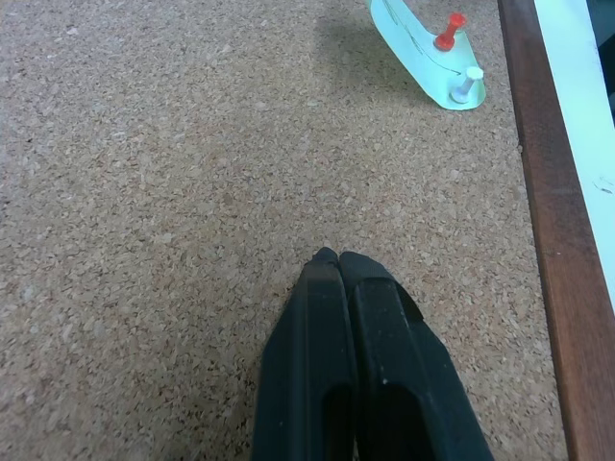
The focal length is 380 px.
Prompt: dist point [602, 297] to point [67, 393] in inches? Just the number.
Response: 5.5

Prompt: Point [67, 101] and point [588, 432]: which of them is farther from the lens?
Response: point [67, 101]

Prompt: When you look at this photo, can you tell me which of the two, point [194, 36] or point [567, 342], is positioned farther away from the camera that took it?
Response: point [194, 36]

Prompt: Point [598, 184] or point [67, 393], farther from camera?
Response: point [598, 184]

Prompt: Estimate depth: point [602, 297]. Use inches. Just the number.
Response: 4.2

